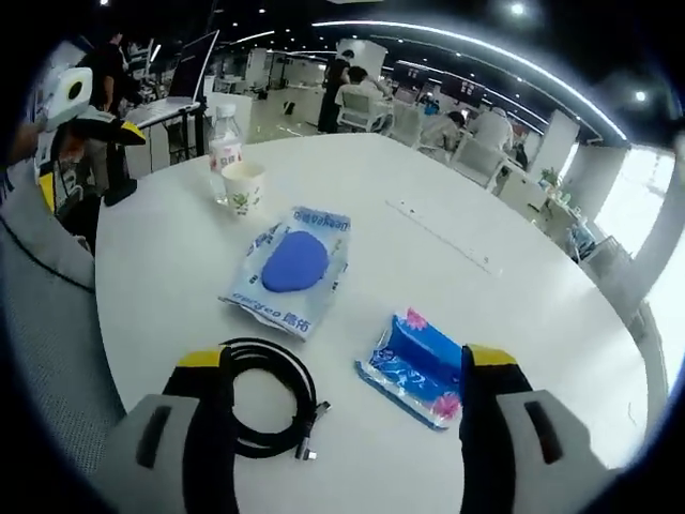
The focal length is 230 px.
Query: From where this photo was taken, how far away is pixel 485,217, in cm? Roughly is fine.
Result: Approximately 54cm.
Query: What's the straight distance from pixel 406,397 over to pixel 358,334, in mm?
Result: It comes to 88mm.
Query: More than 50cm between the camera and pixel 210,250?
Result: No.
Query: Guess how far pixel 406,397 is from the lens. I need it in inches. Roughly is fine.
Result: I'd estimate 8in.
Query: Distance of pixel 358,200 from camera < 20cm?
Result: No.
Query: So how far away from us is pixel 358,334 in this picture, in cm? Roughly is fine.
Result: Depth: 23cm.
